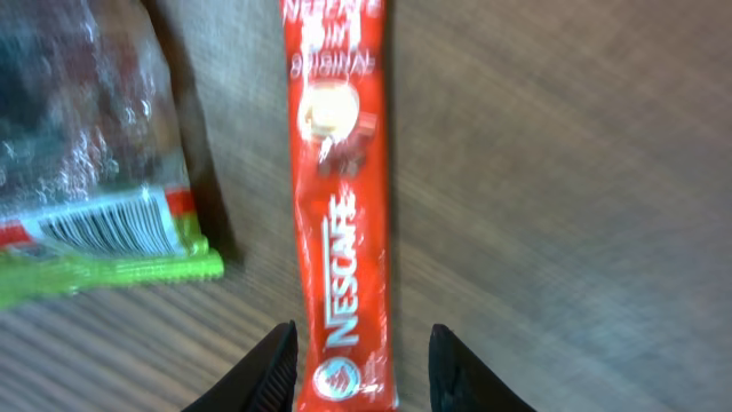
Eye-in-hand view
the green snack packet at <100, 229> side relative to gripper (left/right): left
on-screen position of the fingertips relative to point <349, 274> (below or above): below
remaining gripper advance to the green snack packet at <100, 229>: 2 centimeters
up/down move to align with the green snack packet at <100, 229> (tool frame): 2 centimeters up
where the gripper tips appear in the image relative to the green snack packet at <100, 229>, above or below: below
